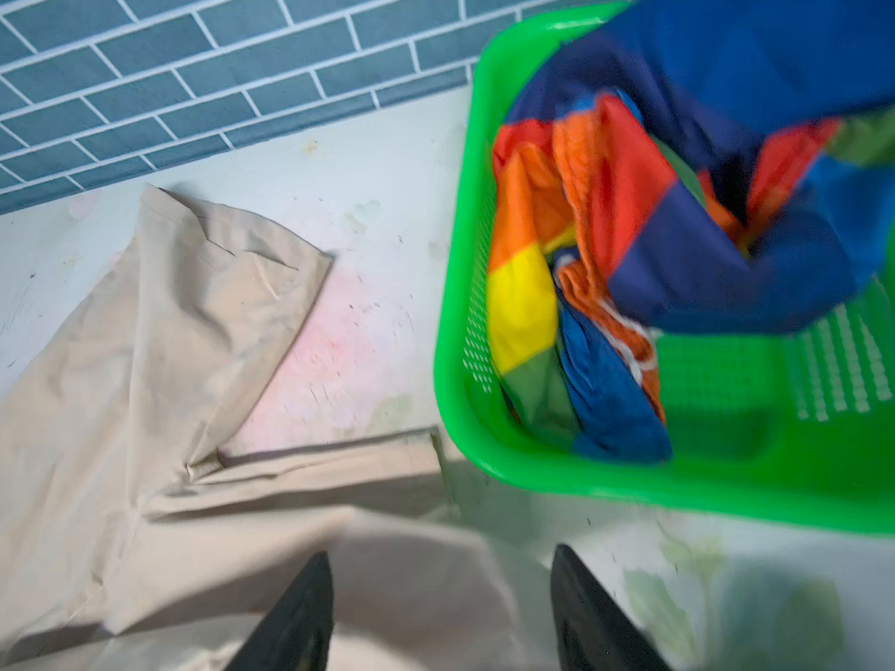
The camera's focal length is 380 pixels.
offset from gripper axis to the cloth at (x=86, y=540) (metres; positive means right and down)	(-0.304, 0.205)
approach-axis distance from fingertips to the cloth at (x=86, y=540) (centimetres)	16.7
